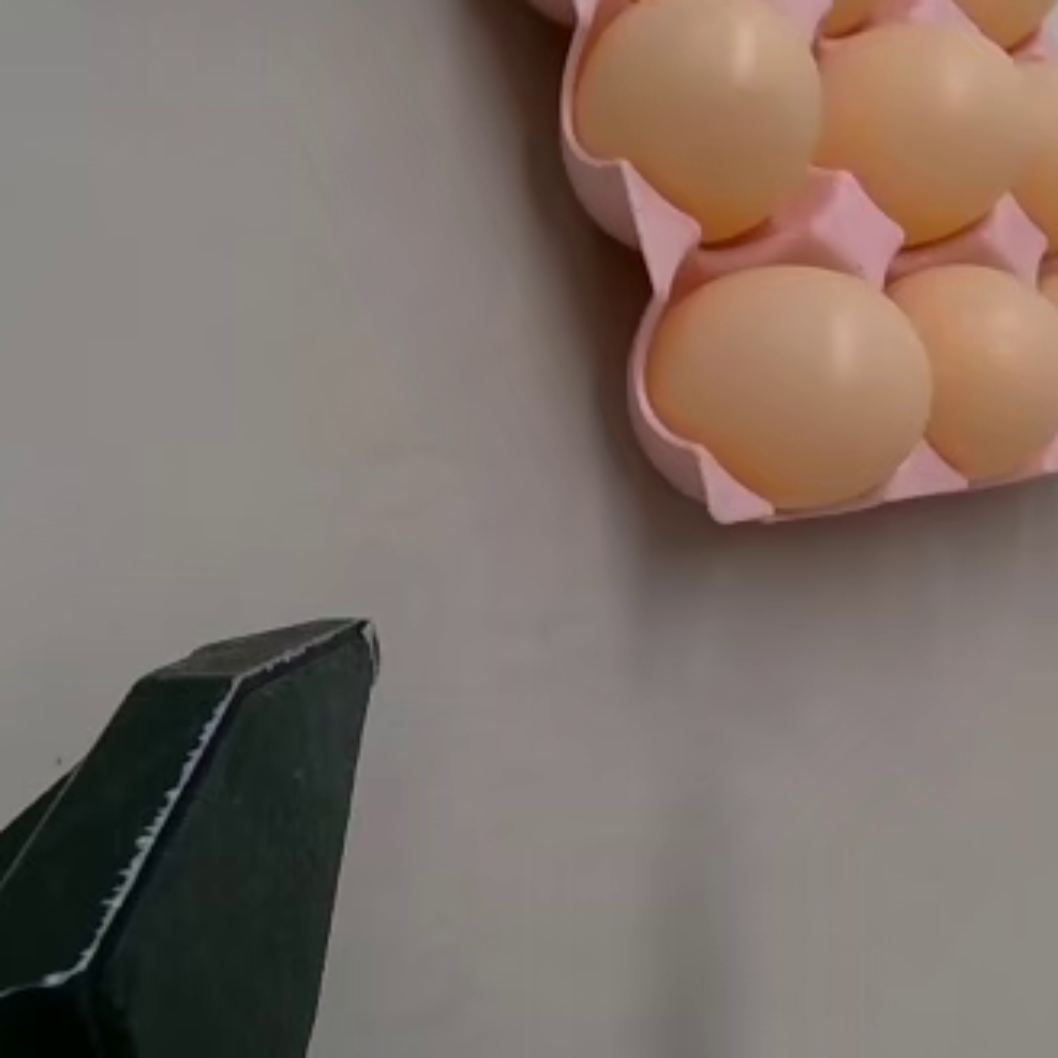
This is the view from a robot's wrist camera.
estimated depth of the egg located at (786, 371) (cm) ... 19.6
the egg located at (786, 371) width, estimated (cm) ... 4.3
